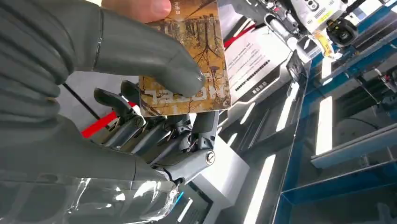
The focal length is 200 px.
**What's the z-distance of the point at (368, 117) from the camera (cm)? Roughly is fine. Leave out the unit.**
231

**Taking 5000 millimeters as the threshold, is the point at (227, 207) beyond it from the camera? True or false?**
false

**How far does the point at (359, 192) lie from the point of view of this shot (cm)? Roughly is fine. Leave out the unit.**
175

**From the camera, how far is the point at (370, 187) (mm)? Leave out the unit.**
1680

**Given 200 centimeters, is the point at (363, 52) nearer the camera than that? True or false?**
false

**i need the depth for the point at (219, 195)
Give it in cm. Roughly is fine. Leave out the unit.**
322

